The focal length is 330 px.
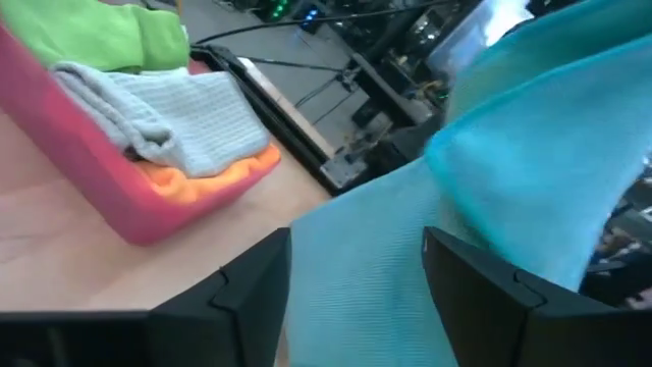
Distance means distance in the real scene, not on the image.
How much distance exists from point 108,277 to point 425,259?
0.24 meters

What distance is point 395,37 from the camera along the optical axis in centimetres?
103.0

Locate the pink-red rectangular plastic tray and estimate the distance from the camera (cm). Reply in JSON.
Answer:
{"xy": [112, 194], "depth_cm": 24.9}

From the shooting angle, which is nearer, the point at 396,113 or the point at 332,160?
the point at 332,160

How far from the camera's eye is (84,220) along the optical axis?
9.92 inches

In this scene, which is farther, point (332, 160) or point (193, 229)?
point (332, 160)

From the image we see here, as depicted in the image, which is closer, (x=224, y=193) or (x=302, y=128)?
(x=224, y=193)

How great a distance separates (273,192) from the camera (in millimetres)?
462

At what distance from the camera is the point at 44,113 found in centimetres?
24.9

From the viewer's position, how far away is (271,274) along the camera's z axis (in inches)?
3.13

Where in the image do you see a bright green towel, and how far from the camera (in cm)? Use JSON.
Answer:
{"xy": [102, 37], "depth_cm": 31.0}

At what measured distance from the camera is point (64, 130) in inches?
9.73

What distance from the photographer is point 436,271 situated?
0.311ft

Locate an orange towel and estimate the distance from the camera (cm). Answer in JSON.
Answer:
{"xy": [220, 178], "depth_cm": 30.4}

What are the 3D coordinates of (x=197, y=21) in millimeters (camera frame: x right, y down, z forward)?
(-1138, -1422, 2831)

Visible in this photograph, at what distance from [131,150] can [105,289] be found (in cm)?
10.0

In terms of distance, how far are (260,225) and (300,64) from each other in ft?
13.21

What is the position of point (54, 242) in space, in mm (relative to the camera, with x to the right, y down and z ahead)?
(-192, 39, 228)

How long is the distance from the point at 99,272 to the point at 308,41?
17.172ft

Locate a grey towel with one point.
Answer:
[174,121]

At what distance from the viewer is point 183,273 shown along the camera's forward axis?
28.2cm
